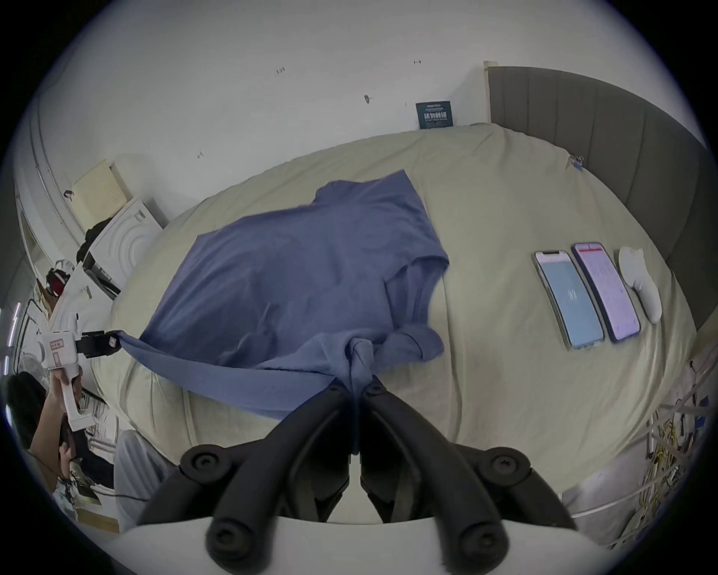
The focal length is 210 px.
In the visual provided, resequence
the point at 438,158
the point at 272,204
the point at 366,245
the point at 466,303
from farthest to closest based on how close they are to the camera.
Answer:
1. the point at 272,204
2. the point at 438,158
3. the point at 366,245
4. the point at 466,303

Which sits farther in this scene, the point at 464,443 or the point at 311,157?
the point at 311,157

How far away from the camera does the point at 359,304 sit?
0.255 meters

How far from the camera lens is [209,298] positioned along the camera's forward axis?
1.105 feet

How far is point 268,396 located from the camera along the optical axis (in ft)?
0.515

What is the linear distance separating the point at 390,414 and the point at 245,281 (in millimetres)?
344

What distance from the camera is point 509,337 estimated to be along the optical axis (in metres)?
0.189

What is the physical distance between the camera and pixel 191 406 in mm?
220

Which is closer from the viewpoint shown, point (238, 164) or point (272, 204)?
point (272, 204)

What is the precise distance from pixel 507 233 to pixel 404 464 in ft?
1.101

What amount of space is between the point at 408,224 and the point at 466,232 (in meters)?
0.092

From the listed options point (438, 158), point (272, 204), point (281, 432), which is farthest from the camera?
point (272, 204)

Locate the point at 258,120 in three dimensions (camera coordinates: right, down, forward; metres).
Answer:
(-0.512, -0.849, 0.779)

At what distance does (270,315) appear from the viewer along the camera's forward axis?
0.284 m

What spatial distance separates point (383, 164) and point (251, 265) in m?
0.414

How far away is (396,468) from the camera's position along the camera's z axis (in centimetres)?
5.6

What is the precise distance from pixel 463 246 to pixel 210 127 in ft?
4.429

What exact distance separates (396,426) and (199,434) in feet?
1.018

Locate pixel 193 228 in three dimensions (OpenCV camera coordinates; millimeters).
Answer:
(-691, -247, 685)

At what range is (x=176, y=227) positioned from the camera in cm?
86.3

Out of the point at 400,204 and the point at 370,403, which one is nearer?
the point at 370,403

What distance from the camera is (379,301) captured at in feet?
0.816

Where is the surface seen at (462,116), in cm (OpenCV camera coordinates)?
(52.1, -86.6, 75.5)
